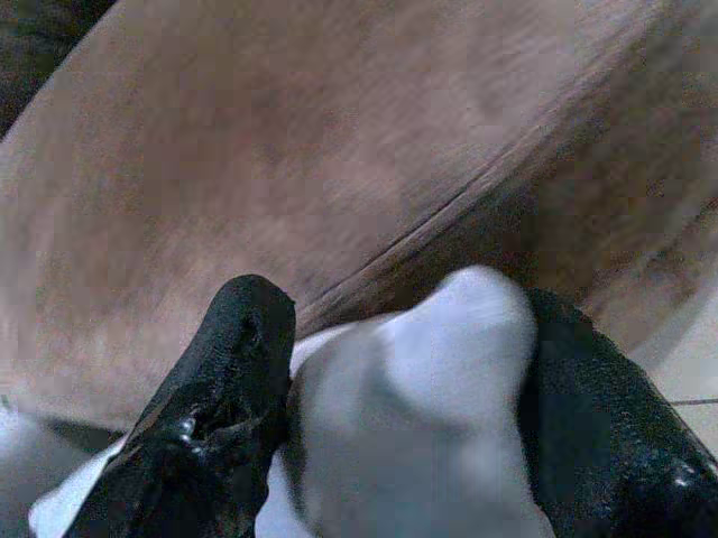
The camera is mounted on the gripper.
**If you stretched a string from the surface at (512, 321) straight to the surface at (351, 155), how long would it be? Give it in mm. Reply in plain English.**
The straight-line distance between the surface at (512, 321) and the surface at (351, 155) is 110 millimetres.

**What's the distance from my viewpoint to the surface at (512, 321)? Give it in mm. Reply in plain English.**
The surface at (512, 321) sits 77 millimetres from the camera.

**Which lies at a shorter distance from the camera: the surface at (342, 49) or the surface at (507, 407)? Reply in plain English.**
The surface at (342, 49) and the surface at (507, 407) differ in depth, and the closer of them is the surface at (507, 407).

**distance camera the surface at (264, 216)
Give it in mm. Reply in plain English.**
The z-distance from the camera to the surface at (264, 216) is 182 millimetres.

